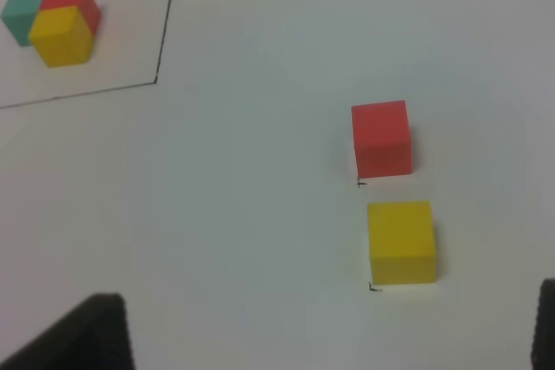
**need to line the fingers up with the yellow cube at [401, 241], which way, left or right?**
From what I can see, right.

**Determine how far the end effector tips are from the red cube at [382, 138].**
The red cube at [382, 138] is 11.7in away.

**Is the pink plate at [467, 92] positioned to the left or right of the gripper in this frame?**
No pink plate in view, so I can't say.

